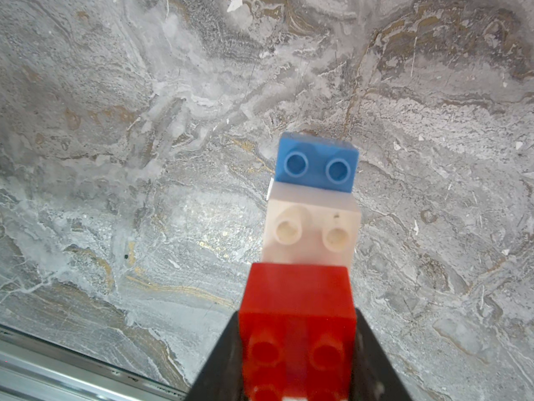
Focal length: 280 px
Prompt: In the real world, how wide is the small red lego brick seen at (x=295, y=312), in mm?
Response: 31 mm

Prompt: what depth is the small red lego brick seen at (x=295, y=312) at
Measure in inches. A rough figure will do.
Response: 3 in

